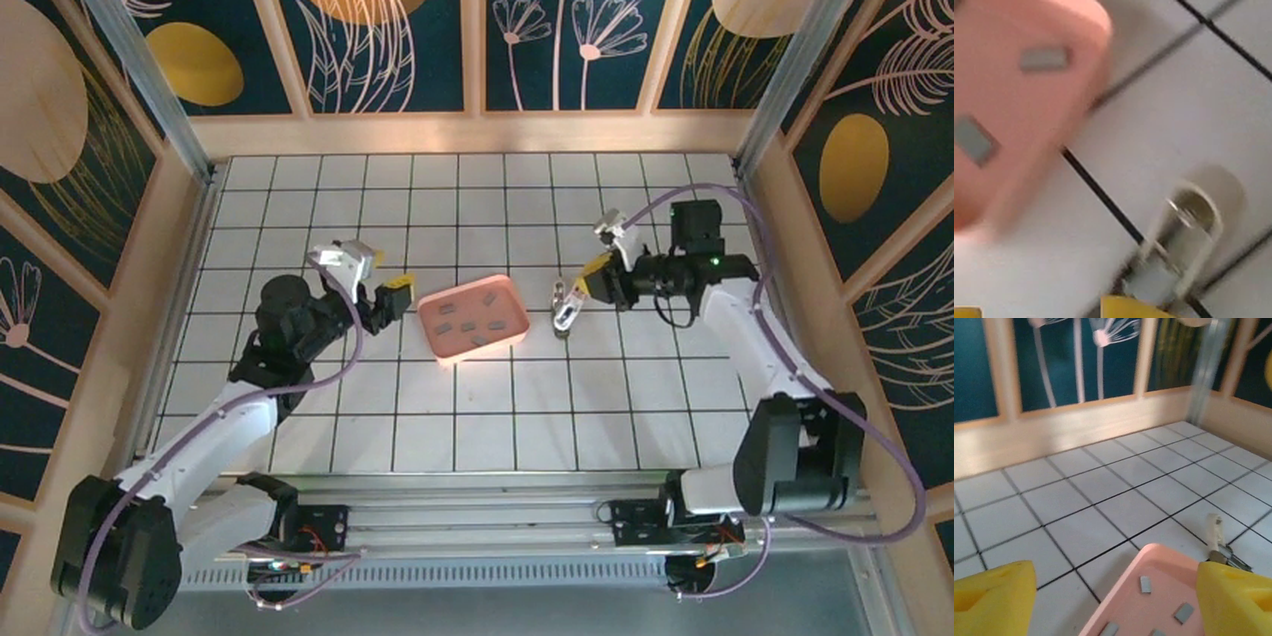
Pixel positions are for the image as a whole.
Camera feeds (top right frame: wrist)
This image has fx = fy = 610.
[request] From this vantage point, how far off is point (1080, 314)?
Options: 124mm | 272mm | 26mm | 56mm
[reply] 272mm
[request] From this vantage point, how far off is point (1001, 62)?
Options: 225mm | 323mm
[reply] 323mm
[request] From this vantage point, how far off is point (1107, 5)?
Options: 333mm | 709mm
[reply] 333mm
[request] From this vantage point, how far off is point (1265, 112)?
Options: 486mm | 1274mm | 787mm | 300mm
[reply] 300mm
[request] From this vantage point, how far off is point (1163, 301)?
Options: 154mm | 251mm
[reply] 251mm
[request] From this vantage point, how far off is point (977, 65)?
Options: 218mm | 147mm | 323mm | 99mm
[reply] 323mm
